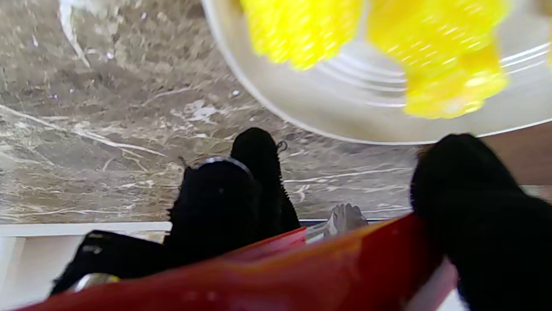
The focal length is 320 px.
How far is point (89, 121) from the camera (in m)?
0.25
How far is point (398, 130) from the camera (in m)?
0.22
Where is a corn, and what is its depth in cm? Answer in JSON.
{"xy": [300, 24], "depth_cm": 10.9}
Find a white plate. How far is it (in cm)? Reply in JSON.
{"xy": [339, 99], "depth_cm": 20.0}
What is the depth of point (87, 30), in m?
0.17
